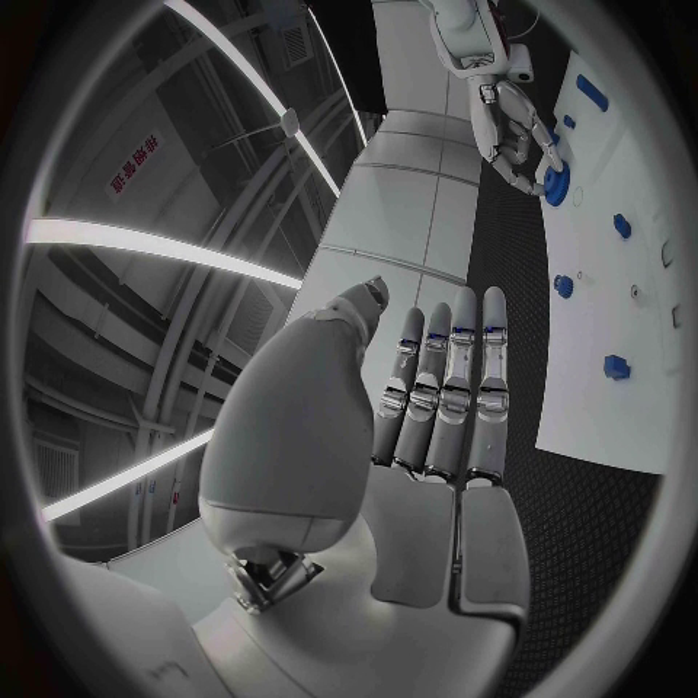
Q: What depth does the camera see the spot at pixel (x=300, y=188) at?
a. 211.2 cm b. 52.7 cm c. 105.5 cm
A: a. 211.2 cm
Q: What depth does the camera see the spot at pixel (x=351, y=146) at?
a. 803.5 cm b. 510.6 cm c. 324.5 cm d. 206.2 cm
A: c. 324.5 cm
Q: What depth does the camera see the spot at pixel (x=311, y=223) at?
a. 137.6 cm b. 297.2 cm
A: b. 297.2 cm
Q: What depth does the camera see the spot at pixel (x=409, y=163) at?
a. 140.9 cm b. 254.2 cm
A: a. 140.9 cm
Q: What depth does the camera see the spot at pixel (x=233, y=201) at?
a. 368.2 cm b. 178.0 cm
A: b. 178.0 cm
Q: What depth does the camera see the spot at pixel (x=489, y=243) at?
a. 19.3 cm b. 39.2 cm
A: b. 39.2 cm
